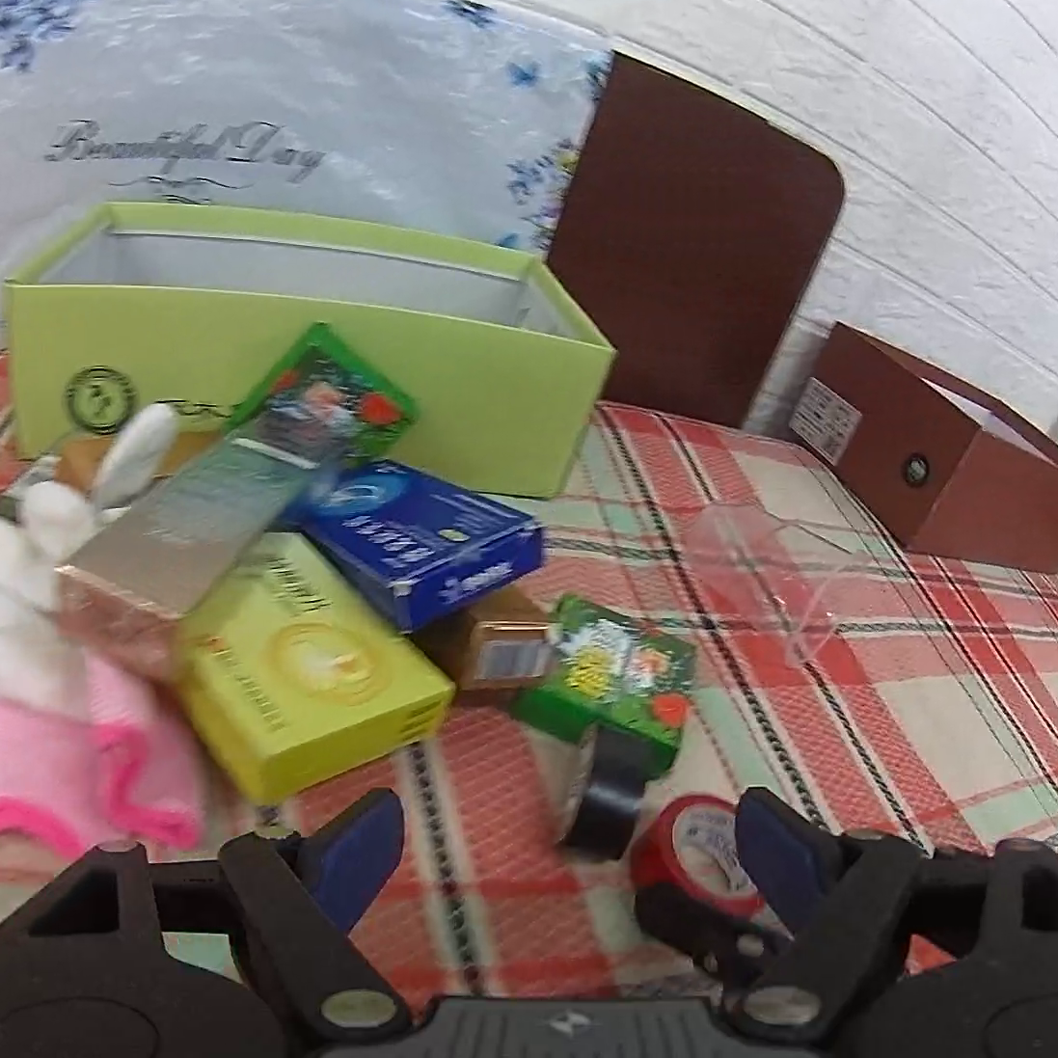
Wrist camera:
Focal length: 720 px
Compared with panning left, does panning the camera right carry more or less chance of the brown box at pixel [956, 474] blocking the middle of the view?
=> more
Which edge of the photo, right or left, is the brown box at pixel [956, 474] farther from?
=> left
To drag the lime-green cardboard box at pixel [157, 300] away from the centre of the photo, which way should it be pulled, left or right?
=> left
